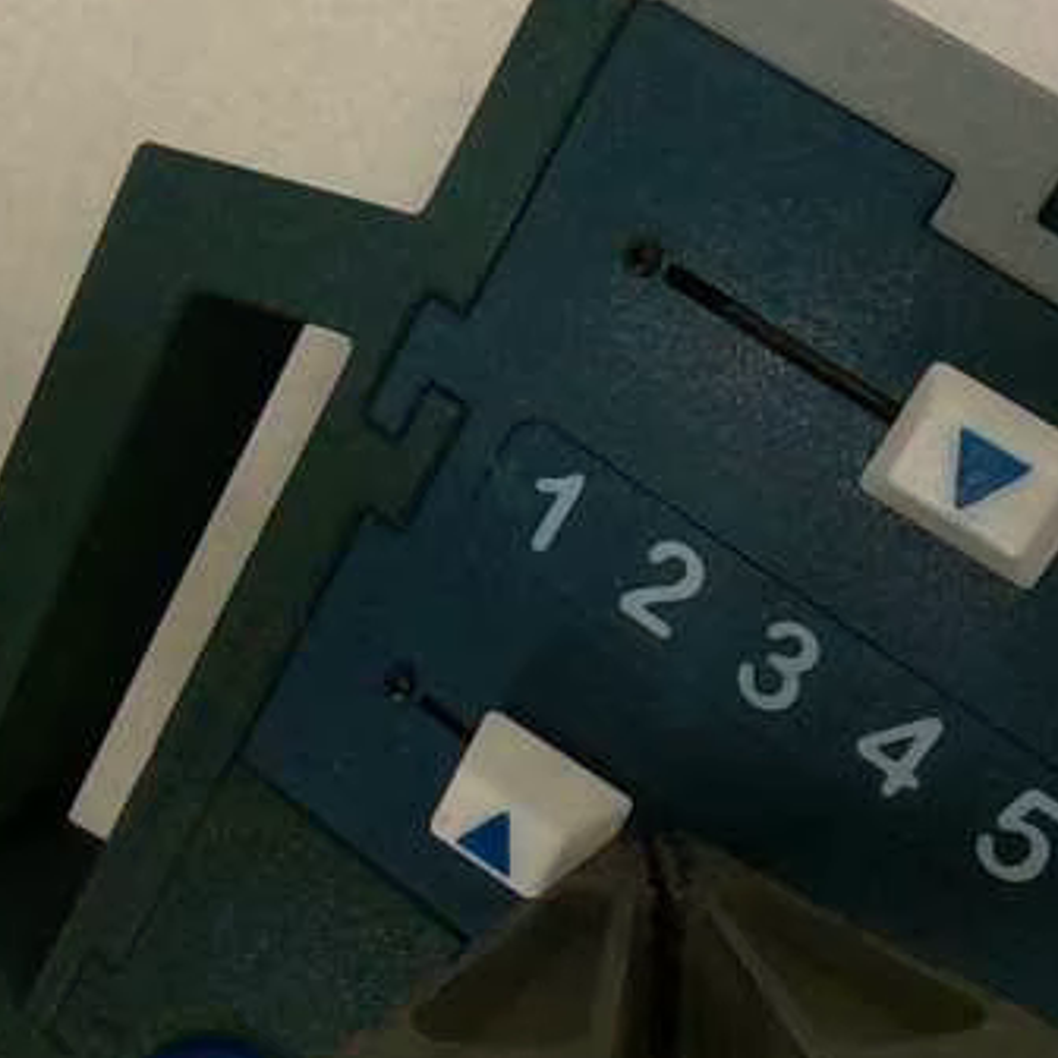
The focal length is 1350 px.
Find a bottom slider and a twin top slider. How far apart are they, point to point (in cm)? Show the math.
Bottom slider: pixel (533, 804), depth ≈ 14.2 cm
Twin top slider: pixel (987, 470), depth ≈ 11.4 cm
Gap across the image ≈ 5.1 cm
Depth gap = 14.2 − 11.4 = 2.8 cm
Straight-line distance = √(gap across the image² + depth gap²) = √(5.1² + 2.8²) = 5.8 cm
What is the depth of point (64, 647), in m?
0.178
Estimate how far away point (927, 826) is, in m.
0.136
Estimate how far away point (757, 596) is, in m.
0.138
